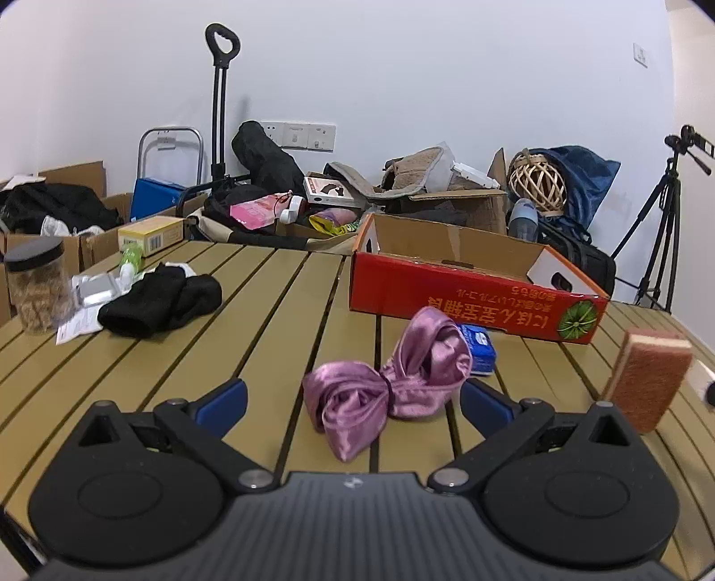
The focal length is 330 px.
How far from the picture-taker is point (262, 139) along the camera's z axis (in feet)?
3.132

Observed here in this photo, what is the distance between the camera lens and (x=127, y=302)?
0.287 meters

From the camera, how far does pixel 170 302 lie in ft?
1.022

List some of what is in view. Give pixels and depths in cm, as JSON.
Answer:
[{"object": "slippery satin cloth", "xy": [389, 380], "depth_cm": 24.2}]

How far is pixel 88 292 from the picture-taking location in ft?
1.129

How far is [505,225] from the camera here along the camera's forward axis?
2.332 ft

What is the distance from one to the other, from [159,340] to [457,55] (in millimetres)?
1156

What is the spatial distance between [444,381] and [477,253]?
40.2cm

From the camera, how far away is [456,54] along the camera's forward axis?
0.858 m

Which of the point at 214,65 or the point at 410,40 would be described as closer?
the point at 214,65

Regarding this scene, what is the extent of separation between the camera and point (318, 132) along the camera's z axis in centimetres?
101.7

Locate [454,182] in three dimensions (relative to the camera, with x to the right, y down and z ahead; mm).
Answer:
(236, -276, 737)

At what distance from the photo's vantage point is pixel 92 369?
23.8 cm

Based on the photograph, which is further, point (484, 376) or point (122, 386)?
point (484, 376)

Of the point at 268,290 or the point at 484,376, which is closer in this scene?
the point at 484,376

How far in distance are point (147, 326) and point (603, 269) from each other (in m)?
0.994

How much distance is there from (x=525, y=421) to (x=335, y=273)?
433 millimetres

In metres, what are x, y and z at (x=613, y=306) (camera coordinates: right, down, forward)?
(0.520, 0.016, 0.524)
